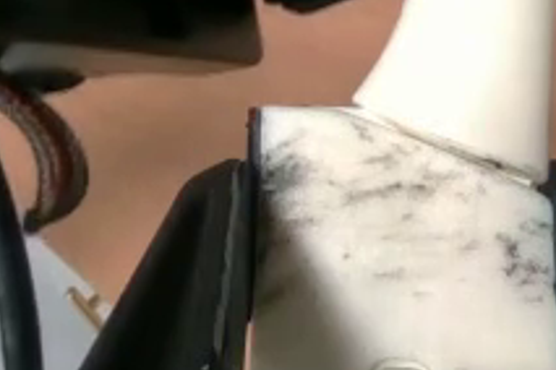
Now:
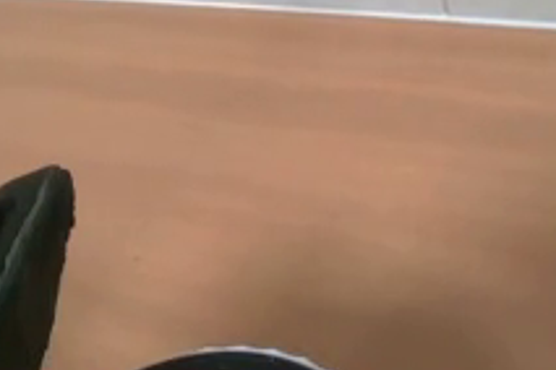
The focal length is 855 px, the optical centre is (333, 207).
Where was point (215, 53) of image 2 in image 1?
out of view
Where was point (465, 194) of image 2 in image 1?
out of view
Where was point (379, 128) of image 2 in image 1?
out of view
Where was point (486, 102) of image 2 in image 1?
out of view
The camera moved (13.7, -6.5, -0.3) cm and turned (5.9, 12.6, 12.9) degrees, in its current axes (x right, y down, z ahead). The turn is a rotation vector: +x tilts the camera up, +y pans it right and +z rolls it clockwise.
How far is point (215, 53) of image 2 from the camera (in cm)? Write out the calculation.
In image 1: out of view, so can't triangulate
Estimated depth ≈ 77.6 cm
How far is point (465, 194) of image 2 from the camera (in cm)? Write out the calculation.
In image 1: out of view, so can't triangulate
Estimated depth ≈ 59.3 cm
